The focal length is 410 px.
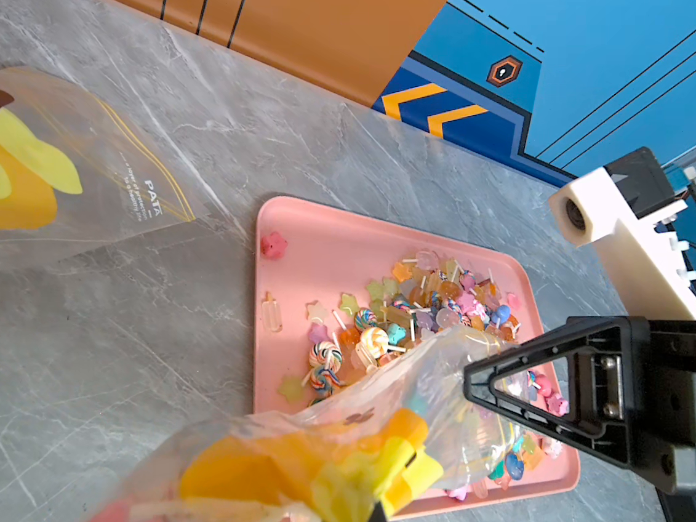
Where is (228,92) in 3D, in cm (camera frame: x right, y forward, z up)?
(-12.5, 44.1, 16.6)

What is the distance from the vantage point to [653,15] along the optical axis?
50.5 centimetres

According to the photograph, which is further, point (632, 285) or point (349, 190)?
point (349, 190)

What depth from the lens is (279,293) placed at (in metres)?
0.36

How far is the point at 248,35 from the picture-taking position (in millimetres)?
489

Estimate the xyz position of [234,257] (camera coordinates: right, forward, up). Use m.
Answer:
(-0.099, 0.363, 0.003)

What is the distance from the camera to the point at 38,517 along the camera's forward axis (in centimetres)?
23.4

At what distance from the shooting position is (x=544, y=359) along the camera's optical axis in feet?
0.68

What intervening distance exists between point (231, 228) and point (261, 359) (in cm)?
11.6

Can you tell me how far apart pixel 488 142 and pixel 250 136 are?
0.42 meters

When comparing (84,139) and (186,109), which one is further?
(186,109)

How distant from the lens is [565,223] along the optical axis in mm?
235

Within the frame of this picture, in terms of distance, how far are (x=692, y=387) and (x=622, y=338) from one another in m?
0.03

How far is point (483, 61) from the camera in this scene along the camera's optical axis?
54.2 cm

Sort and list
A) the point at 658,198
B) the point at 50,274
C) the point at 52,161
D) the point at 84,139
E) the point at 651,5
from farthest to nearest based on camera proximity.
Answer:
the point at 651,5
the point at 50,274
the point at 84,139
the point at 52,161
the point at 658,198

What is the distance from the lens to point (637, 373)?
7.63 inches

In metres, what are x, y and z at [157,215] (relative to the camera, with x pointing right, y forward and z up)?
(-0.132, 0.292, 0.030)

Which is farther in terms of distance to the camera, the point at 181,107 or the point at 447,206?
the point at 447,206

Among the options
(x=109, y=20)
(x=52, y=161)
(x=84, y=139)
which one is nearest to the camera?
(x=52, y=161)

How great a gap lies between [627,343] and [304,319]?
24.4cm

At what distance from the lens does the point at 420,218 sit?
516 mm

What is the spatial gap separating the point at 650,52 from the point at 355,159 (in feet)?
1.40

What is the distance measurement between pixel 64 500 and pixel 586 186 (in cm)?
33.4
